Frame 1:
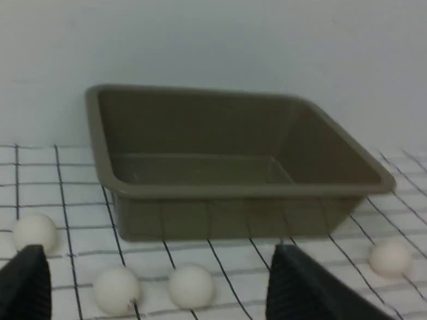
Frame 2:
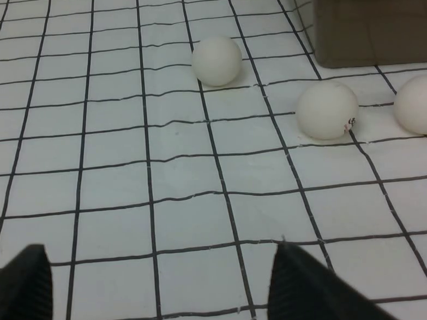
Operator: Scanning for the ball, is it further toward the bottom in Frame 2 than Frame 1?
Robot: No
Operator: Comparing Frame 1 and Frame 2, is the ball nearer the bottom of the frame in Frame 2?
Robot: No
